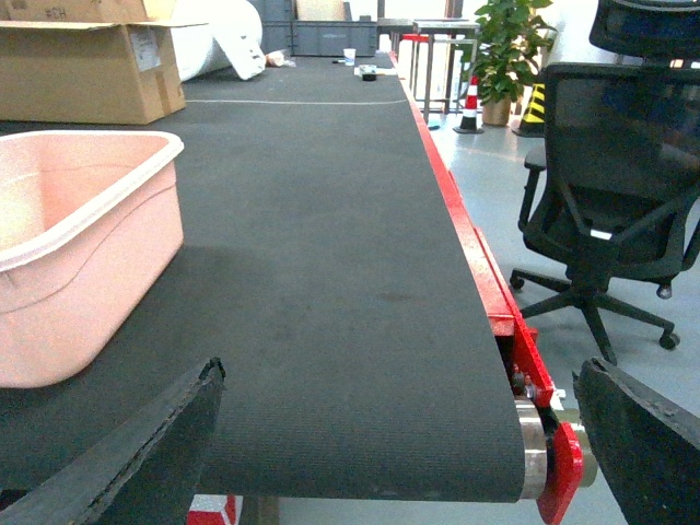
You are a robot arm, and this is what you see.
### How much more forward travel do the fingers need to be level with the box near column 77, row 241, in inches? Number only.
9.2

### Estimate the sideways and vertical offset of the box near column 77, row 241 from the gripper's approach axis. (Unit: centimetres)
23.9 left and 8.5 down

